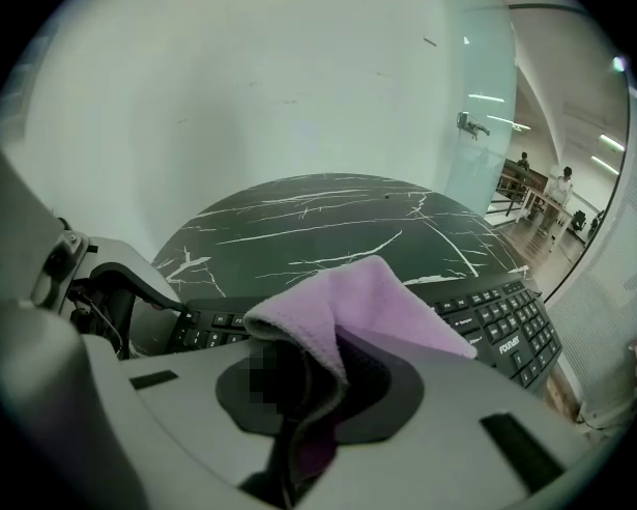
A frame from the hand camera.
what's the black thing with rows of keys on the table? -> a keyboard
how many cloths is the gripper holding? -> just one
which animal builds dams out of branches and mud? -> Beavers build dams out of branches and mud.
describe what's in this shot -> A gripper is holding a cloth over a keyboard on a dark, white-veined round table, with a glass door and an open room in the background.
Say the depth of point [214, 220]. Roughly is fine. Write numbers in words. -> Thirteen inches.
